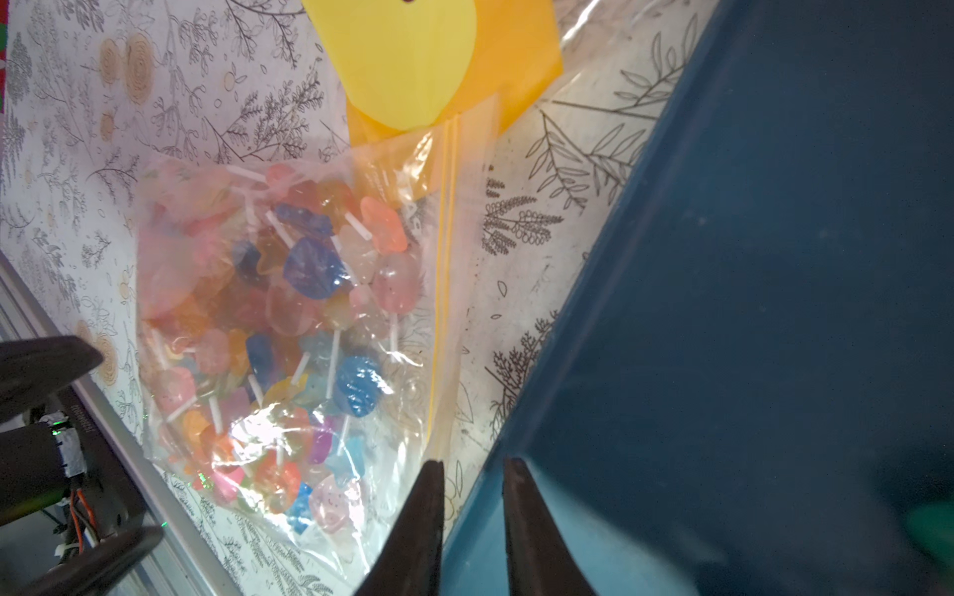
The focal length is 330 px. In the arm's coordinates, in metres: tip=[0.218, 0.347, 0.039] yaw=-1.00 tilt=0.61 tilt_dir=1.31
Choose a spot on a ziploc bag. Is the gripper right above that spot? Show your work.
Ziploc bag: at (306, 282)
Where the gripper would land: (504, 443)
Offset right in the picture: about -0.079 m
Offset up in the picture: about 0.052 m
Picture right, in the arm's axes = (cos(yaw), sin(yaw)) = (cos(-1.00), sin(-1.00)) = (0.540, -0.841)
Picture up, in the arm's axes = (-sin(yaw), cos(yaw)) = (0.841, 0.540)
Move = offset right * picture right + offset up * picture up = -0.079 * (0.540, -0.841) + 0.052 * (0.841, 0.540) = (0.001, 0.095) m
Goal = tip + move = (0.218, 0.347) + (0.001, 0.095) = (0.219, 0.442) m
Length of the move = sqrt(0.001^2 + 0.095^2) = 0.095 m
Lined up (within 0.02 m)? 0.095 >= 0.02, so no
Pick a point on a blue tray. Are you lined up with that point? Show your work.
Blue tray: at (730, 425)
Where the gripper would land: (504, 443)
Offset right in the picture: about 0.064 m
Offset up in the picture: about 0.018 m
Picture right, in the arm's axes = (cos(yaw), sin(yaw)) = (cos(-1.00), sin(-1.00)) = (0.540, -0.841)
Picture up, in the arm's axes = (-sin(yaw), cos(yaw)) = (0.841, 0.540)
Move = offset right * picture right + offset up * picture up = 0.064 * (0.540, -0.841) + 0.018 * (0.841, 0.540) = (0.050, -0.044) m
Goal = tip + move = (0.218, 0.347) + (0.050, -0.044) = (0.268, 0.303) m
Length of the move = sqrt(0.050^2 + (-0.044)^2) = 0.067 m
Lined up (within 0.02 m)? 0.067 >= 0.02, so no
